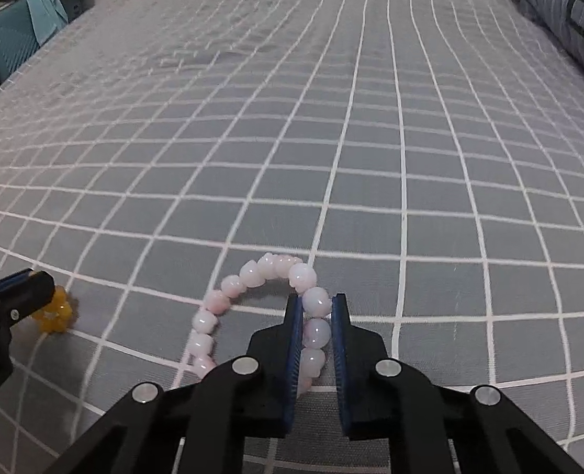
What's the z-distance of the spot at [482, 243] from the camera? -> 169 millimetres
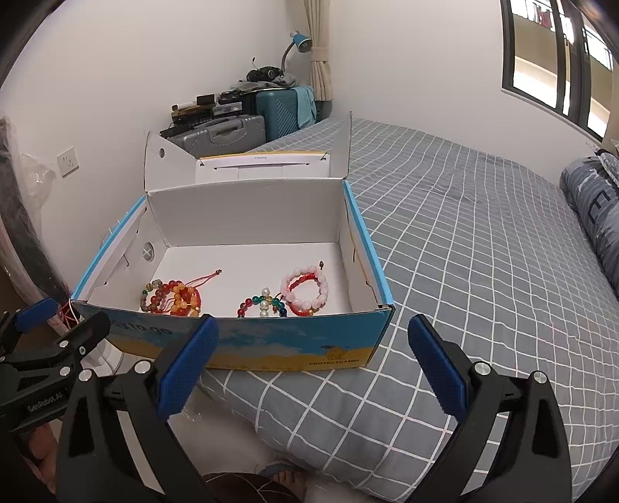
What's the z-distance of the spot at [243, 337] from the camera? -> 186 millimetres
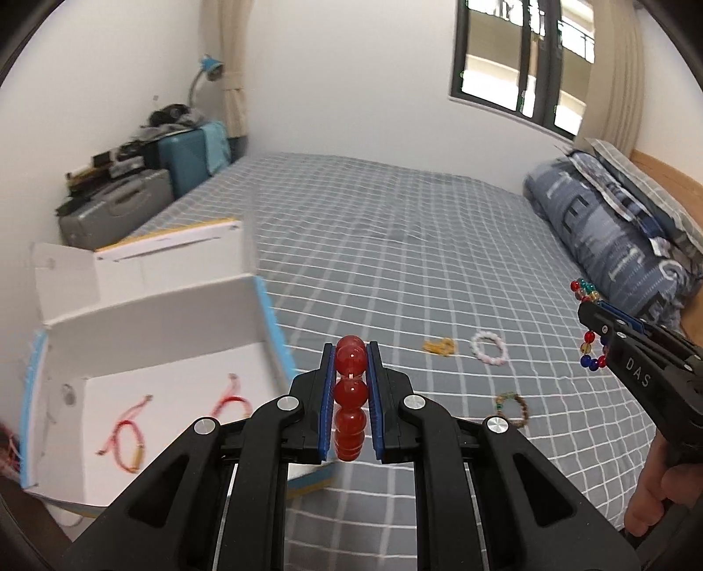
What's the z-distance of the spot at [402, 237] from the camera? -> 711 millimetres
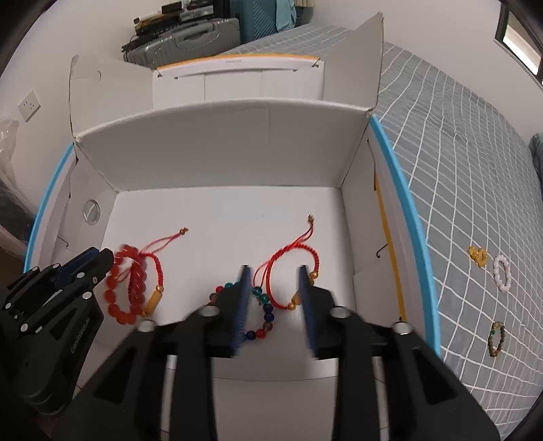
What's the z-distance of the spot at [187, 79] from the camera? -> 308 millimetres
